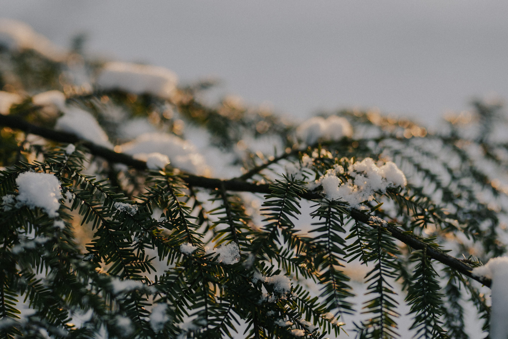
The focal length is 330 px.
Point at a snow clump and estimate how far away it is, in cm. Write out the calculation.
Pixel: (361, 181)
Endpoints: (313, 186), (403, 173)
Size in the image = √((403 − 313)² + (186 − 173)²) = 91 px
Real size ≈ 8.5 cm
Distance from the camera = focal length × real size / size in the image = 330 × 8.5 / 91 = 30.8 cm
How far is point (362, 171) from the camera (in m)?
0.32
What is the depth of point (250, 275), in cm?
26.5
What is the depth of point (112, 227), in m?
0.28
